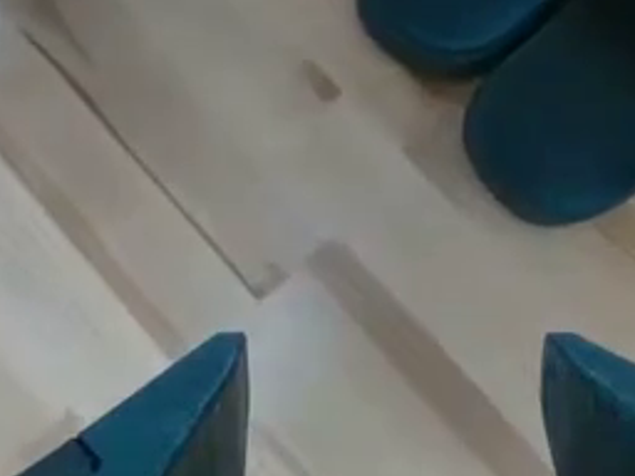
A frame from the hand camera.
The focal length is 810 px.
Query: Say how far pixel (189, 231) is from pixel (75, 422).
Options: 9.2 centimeters | 19.3 centimeters
Result: 9.2 centimeters
Query: Determine whether pixel (78, 353) is positioned at a distance of less than 70 centimeters from the camera.
Options: Yes | No
Result: Yes
Query: What is the depth value of pixel (616, 112)?
Options: 56.5 centimeters | 31.2 centimeters
Result: 31.2 centimeters
Query: Now find how far pixel (616, 112) is from pixel (60, 383).
Options: 69.8 centimeters | 42.0 centimeters | 25.3 centimeters | 15.2 centimeters
Result: 25.3 centimeters
Query: From the camera, how far is pixel (189, 231)?
Options: 34.8 centimeters | 8.4 centimeters | 70.9 centimeters | 17.1 centimeters
Result: 34.8 centimeters
Query: Is pixel (75, 422) less than 21 centimeters out from the lens?
Options: Yes | No
Result: No
